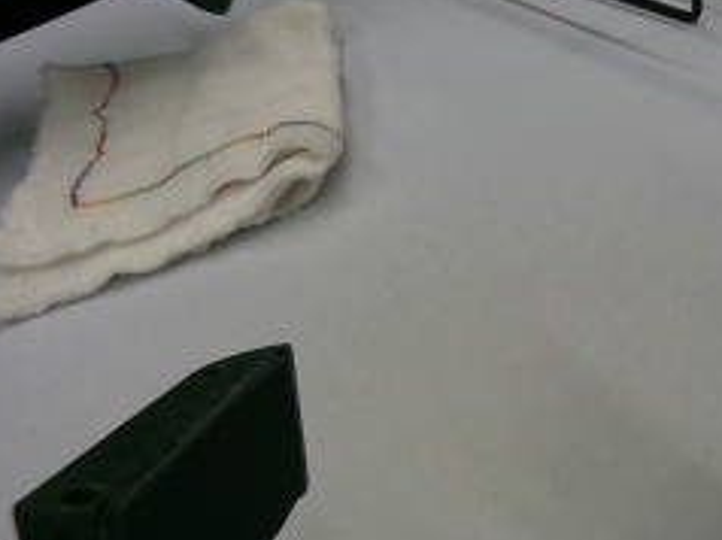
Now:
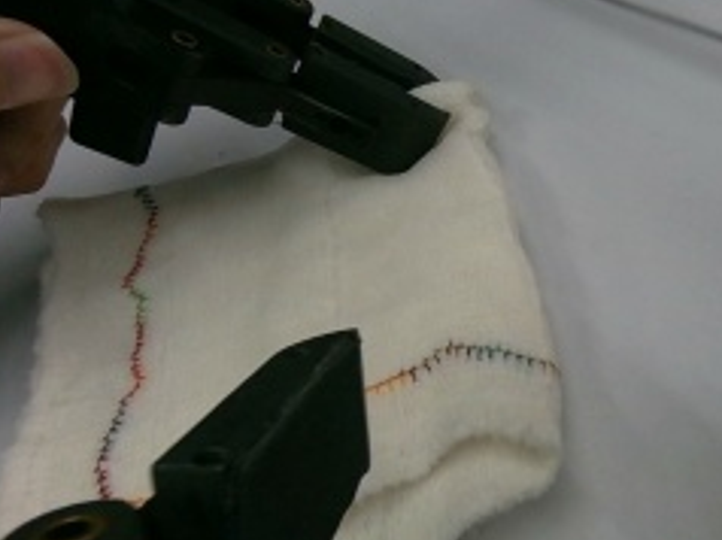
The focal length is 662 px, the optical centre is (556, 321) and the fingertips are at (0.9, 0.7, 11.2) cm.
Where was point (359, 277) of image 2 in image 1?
[239, 98]
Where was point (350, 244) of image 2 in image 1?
[236, 83]
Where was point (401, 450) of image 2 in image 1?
[246, 162]
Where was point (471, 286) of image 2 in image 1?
[302, 97]
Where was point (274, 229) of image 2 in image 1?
[190, 79]
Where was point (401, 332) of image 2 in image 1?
[258, 118]
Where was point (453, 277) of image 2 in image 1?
[292, 93]
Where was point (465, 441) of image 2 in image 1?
[283, 156]
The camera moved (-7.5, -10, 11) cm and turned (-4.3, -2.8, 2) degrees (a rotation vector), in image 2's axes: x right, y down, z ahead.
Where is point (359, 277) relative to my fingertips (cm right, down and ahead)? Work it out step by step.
Match in image 1: (239, 98)
Lens distortion: small
Corrected for the turn = (239, 98) rotated by (4.3, 2.8, -2) degrees = (261, 58)
Shift in y = 58 - 277 = -219 px
Pixels from centre = 58 - 321 = -263 px
Depth = (focal length * move down - pixels from centre * move ahead) / shift = (662 * (-10) - (-263) * 11) / (-219) = (-6620 - (-2893)) / (-219) = -3727 / (-219) = 17.0 cm
Right of the camera = (x - centre x) * depth / focal length = (359 - 556) * 17.0 / 662 = -5.1 cm
Down from the camera = (y - centre y) * depth / focal length = (277 - 321) * 17.0 / 662 = -1.1 cm
From the fingertips = (right, down, depth) - fingertips = (-5.1, -1.1, 17.0) - (0.9, 0.7, 11.2) = (-6.0, -1.8, 5.8) cm
Is that point where the fingertips would close? no
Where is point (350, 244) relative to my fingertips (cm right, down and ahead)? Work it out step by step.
Match in image 1: (236, 83)
Lens distortion: small
Corrected for the turn = (236, 83) rotated by (4.3, 2.8, -2) degrees = (257, 42)
Shift in y = 42 - 244 = -202 px
Pixels from centre = 42 - 321 = -279 px
Depth = (focal length * move down - pixels from centre * move ahead) / shift = (662 * (-10) - (-279) * 11) / (-202) = (-6620 - (-3069)) / (-202) = -3551 / (-202) = 17.6 cm
Right of the camera = (x - centre x) * depth / focal length = (350 - 556) * 17.6 / 662 = -5.5 cm
Down from the camera = (y - centre y) * depth / focal length = (244 - 321) * 17.6 / 662 = -2.0 cm
From the fingertips = (right, down, depth) - fingertips = (-5.5, -2.0, 17.6) - (0.9, 0.7, 11.2) = (-6.4, -2.7, 6.4) cm
Is that point where the fingertips would close? no
